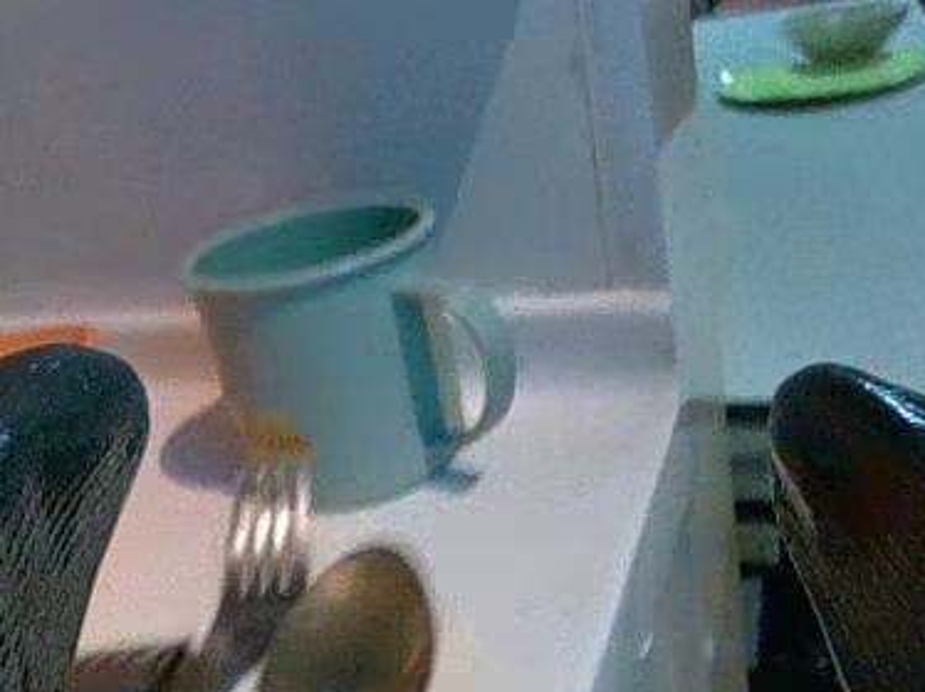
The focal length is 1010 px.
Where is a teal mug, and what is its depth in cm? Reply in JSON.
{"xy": [337, 339], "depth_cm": 29.3}
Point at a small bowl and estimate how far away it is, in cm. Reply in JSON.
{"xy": [849, 25], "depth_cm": 108.0}
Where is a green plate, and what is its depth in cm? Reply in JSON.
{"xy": [824, 77], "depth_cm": 101.3}
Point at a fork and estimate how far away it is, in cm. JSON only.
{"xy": [236, 589], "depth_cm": 28.3}
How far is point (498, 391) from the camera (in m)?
0.296
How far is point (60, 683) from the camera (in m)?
0.084
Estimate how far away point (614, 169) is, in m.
0.327
